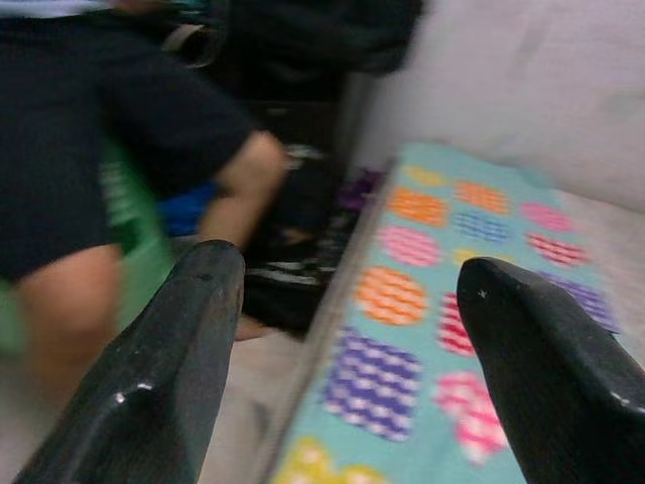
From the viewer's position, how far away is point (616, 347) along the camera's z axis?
0.063 metres

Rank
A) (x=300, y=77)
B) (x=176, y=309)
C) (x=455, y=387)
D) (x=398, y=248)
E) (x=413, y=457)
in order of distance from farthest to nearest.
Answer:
1. (x=300, y=77)
2. (x=398, y=248)
3. (x=455, y=387)
4. (x=413, y=457)
5. (x=176, y=309)

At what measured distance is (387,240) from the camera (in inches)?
30.88

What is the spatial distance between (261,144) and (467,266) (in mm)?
774

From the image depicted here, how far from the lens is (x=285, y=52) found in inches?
36.05

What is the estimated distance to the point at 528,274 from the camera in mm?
85

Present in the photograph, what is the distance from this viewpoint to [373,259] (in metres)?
0.723

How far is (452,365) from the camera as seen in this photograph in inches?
21.89

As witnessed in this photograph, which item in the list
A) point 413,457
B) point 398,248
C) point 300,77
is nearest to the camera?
point 413,457

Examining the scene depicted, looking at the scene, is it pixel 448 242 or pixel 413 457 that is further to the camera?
pixel 448 242

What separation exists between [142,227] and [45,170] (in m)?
0.395

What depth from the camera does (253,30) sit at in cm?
90.5

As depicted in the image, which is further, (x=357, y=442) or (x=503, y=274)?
(x=357, y=442)

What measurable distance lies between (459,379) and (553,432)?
20.43 inches

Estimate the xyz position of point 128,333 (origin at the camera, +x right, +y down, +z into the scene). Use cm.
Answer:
(-3.1, 1.5, 6.4)

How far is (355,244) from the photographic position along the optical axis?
0.816 m

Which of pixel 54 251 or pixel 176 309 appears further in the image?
pixel 54 251

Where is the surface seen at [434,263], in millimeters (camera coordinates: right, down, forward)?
(203, 43, 752)

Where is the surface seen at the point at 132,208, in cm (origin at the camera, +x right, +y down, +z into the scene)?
(-39.4, -6.6, 83.7)

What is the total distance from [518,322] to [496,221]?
943 millimetres

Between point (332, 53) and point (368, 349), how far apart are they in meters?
0.651

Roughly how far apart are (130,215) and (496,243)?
76.5 cm

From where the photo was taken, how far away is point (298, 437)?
0.427 metres
